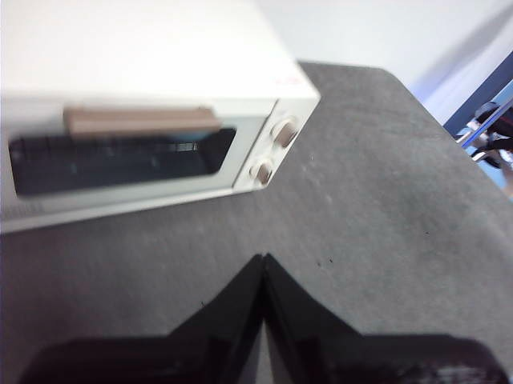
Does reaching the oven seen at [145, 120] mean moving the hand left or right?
left
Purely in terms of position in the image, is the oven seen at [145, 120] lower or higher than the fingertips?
higher
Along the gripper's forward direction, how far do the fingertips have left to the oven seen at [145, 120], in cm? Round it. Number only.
22
